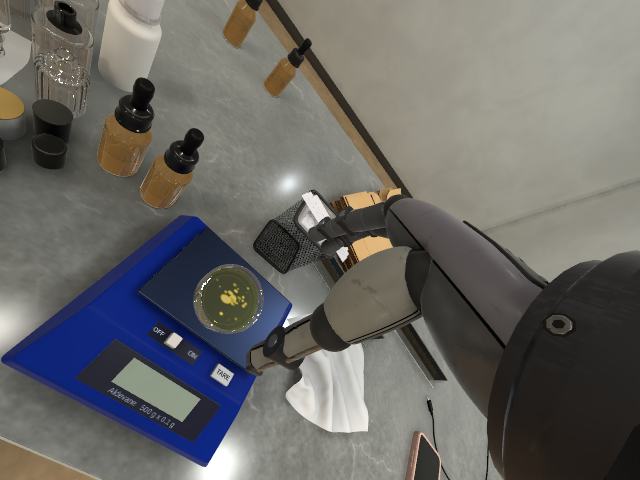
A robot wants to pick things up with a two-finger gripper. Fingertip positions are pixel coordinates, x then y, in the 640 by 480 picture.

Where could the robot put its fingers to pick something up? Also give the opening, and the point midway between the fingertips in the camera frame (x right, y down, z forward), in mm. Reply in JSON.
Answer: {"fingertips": [[139, 131], [218, 179]], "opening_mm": 67, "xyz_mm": [-119, -71, 221]}

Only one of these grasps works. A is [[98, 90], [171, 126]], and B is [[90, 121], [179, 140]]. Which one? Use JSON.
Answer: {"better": "A", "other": "slips"}

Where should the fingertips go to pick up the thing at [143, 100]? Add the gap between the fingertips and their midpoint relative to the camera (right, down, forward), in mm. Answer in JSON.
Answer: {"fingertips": [[90, 96], [174, 129]], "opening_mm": 56, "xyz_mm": [-148, -101, 205]}

